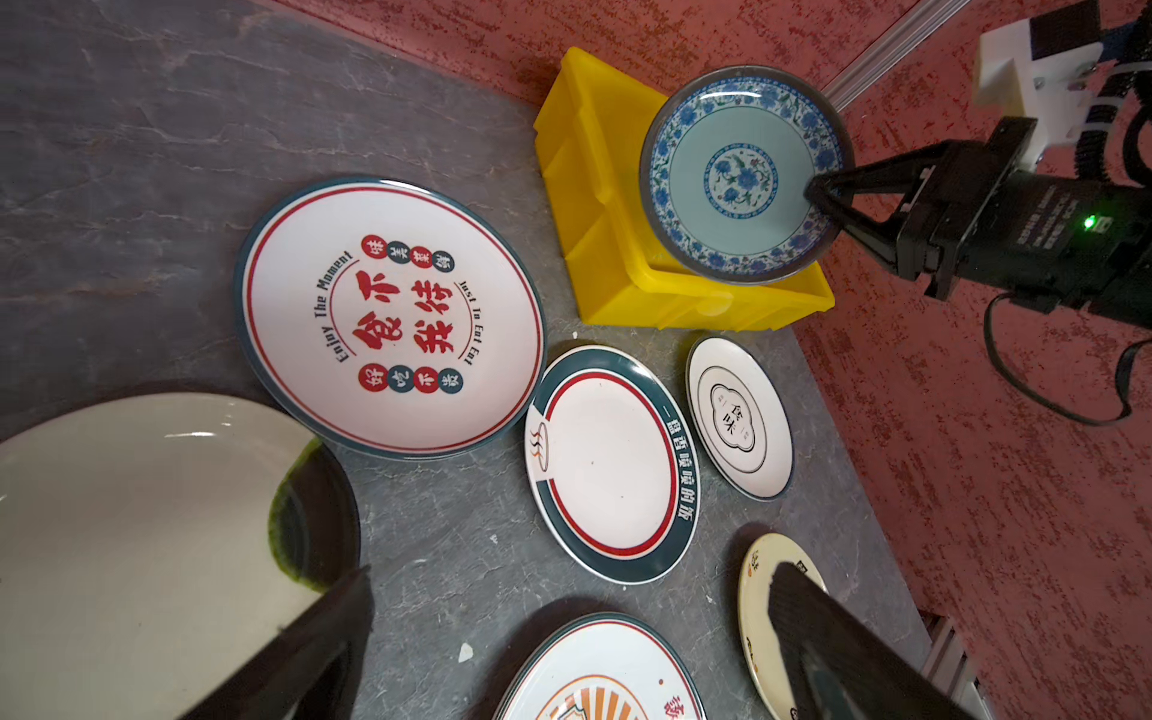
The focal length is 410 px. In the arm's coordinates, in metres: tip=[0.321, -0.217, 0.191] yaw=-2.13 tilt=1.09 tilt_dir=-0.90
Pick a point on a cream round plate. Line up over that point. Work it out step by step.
Cream round plate: pixel (125, 530)
Where the gripper would land: (390, 604)
Error right in the picture ≈ -0.119 m
Error up in the picture ≈ 0.028 m
Picture right, in the arm's axes = (cos(yaw), sin(yaw)) = (cos(-2.13), sin(-2.13)) = (-0.531, -0.848)
Picture up, in the arm's axes = (-sin(yaw), cos(yaw)) = (0.848, -0.531)
Move = error right × picture right + error up × picture up = -0.119 × (-0.531, -0.848) + 0.028 × (0.848, -0.531) = (0.087, 0.086) m
Target = tip + move = (0.321, -0.217) + (0.087, 0.086) = (0.408, -0.131) m
Length of the move = √(0.087² + 0.086²) = 0.122 m
Already lined up (within 0.02 m)? 0.122 ≥ 0.02, so no
